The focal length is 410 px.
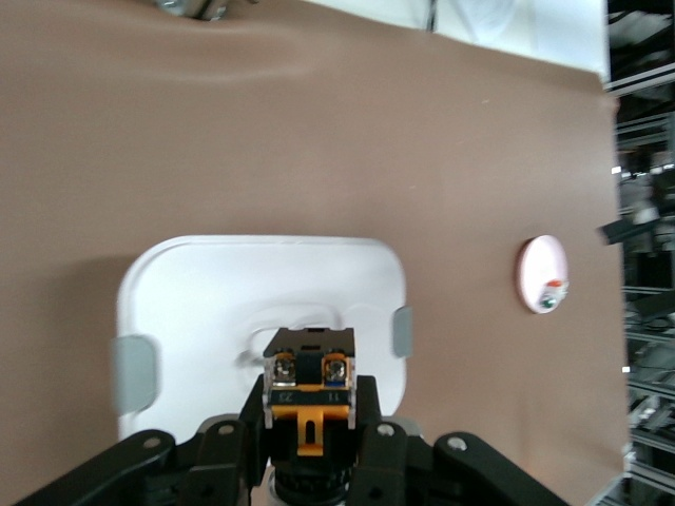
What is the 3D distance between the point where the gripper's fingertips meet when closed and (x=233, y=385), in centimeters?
25.7

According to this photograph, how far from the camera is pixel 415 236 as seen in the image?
73.4 cm

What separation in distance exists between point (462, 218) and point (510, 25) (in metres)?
0.46

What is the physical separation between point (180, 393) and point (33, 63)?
379 mm

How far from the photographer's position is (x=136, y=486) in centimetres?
10.1

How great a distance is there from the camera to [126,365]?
1.115 ft

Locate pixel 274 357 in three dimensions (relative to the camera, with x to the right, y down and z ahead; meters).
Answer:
(-0.021, 0.031, 0.128)

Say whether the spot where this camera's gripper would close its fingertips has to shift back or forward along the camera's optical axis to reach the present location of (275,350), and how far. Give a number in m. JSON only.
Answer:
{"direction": "back", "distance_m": 0.034}

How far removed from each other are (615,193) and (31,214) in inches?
53.33

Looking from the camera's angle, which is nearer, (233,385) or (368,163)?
(233,385)

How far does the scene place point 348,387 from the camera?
0.13m

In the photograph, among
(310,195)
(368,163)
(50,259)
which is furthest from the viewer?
(368,163)

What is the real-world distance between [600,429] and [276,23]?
50.68 inches

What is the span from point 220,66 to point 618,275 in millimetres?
1210

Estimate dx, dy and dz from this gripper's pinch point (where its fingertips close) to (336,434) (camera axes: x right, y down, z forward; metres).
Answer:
(0.009, -0.006, -0.036)

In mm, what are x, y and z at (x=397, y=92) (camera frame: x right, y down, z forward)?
(97, -287, 706)

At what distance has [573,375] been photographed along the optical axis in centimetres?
105.3

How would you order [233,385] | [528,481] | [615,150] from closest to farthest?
1. [528,481]
2. [233,385]
3. [615,150]

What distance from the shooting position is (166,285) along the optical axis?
359 mm

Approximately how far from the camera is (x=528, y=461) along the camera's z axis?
0.94 m

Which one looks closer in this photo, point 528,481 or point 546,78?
point 528,481

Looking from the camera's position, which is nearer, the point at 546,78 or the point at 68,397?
the point at 68,397

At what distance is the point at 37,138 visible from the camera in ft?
1.41

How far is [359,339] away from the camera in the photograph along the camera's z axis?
0.48 m

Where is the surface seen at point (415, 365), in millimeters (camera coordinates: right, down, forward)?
(134, 195, 738)

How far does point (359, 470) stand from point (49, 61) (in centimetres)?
53.4

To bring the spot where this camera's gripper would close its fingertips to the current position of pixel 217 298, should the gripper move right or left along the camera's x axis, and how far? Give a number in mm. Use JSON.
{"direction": "left", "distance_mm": 106}
